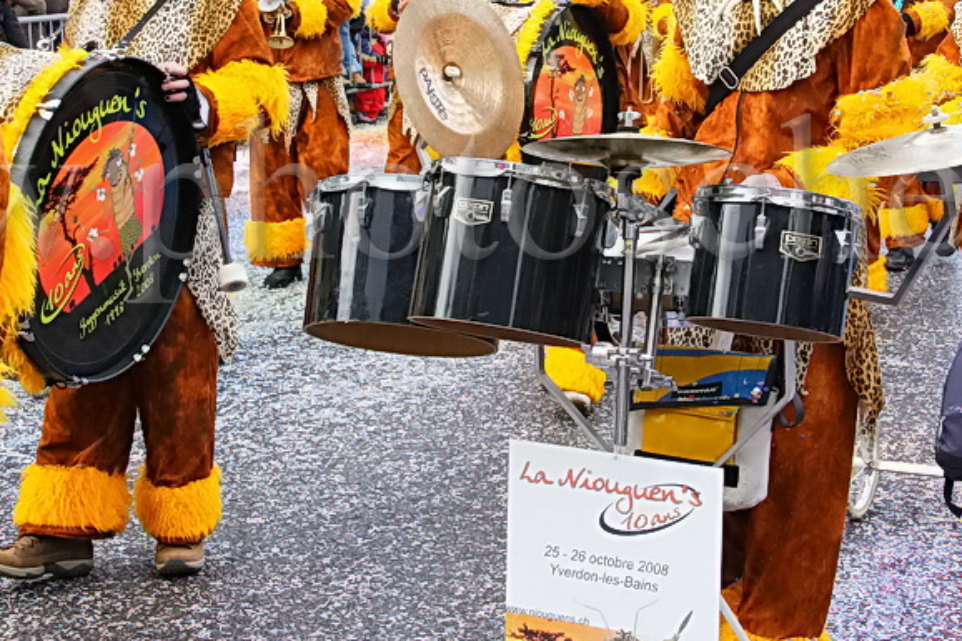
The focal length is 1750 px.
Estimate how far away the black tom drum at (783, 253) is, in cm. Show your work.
Edges: (692, 263), (854, 263)
Physical size ≈ 30.6 cm
Apparent size = 854 - 692 = 162 px
Depth = focal length · physical size / apparent size = 1750 · 30.6 / 162 = 330.6 cm
